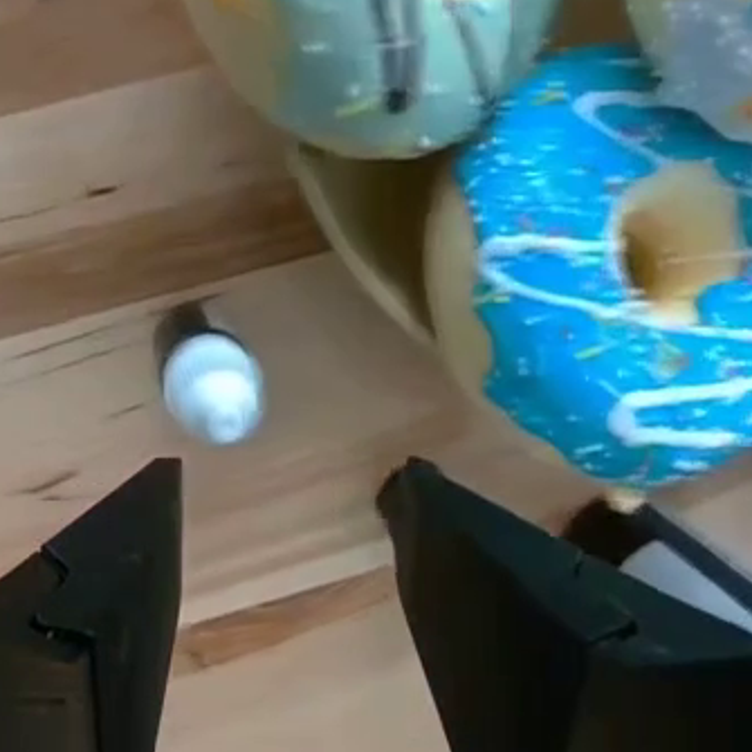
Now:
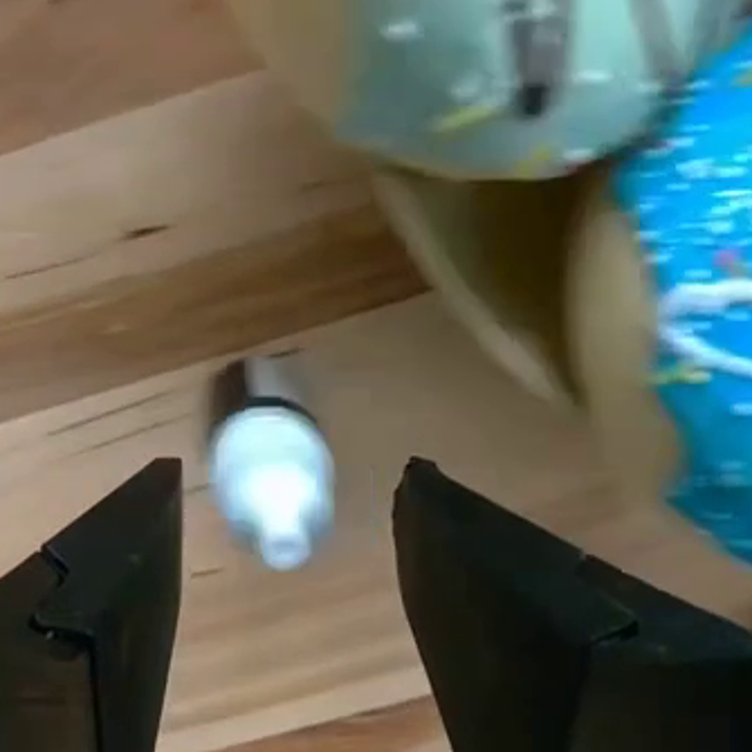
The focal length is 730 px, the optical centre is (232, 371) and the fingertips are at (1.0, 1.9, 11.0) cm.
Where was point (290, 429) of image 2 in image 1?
[230, 350]
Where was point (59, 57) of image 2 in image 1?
[43, 44]
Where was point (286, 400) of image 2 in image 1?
[224, 331]
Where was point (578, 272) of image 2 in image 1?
[429, 231]
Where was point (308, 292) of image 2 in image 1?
[230, 248]
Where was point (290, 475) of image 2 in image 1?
[231, 377]
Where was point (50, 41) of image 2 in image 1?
[36, 30]
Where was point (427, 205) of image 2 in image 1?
[324, 178]
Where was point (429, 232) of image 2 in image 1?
[326, 197]
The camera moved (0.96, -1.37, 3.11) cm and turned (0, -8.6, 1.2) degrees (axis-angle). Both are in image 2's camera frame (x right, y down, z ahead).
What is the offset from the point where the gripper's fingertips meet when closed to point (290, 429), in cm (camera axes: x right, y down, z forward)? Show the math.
Match in image 1: (230, 350)
Lens distortion: small
Corrected for the turn = (230, 350) rotated by (0, 8.6, -1.2) degrees = (340, 349)
Shift in y = 349 - 429 = -80 px
Pixels from centre = 349 - 371 = -22 px
Depth = (focal length * move down - pixels from centre * move ahead) / shift = (730 * (-1.37) - (-22) * 3.11) / (-80) = (-1000.1 - (-68.42)) / (-80) = -931.68 / (-80) = 11.6 cm
Right of the camera = (x - centre x) * depth / focal length = (290 - 232) * 11.6 / 730 = 0.9 cm
Down from the camera = (y - centre y) * depth / focal length = (429 - 371) * 11.6 / 730 = 0.9 cm
Offset = (right, down, depth) - fingertips = (0.9, 0.9, 11.6) - (1.0, 1.9, 11.0) = (-0.1, -1.0, 0.6) cm
Between the fingers? maybe
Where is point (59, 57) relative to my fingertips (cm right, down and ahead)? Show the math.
Match in image 1: (43, 44)
Lens distortion: small
Corrected for the turn = (43, 44) rotated by (0, 8.6, -1.2) degrees = (150, 56)
Shift in x = 150 - 59 = 91 px
Pixels from centre = 150 - 232 = -82 px
Depth = (focal length * move right - pixels from centre * move ahead) / shift = (730 * 0.96 - (-82) * 3.11) / 91 = (700.8 - (-255.02)) / 91 = 955.82 / 91 = 10.5 cm
Right of the camera = (x - centre x) * depth / focal length = (59 - 232) * 10.5 / 730 = -2.5 cm
Down from the camera = (y - centre y) * depth / focal length = (57 - 371) * 10.5 / 730 = -4.5 cm
Offset = (right, down, depth) - fingertips = (-2.5, -4.5, 10.5) - (1.0, 1.9, 11.0) = (-3.5, -6.4, -0.5) cm
Between the fingers? no
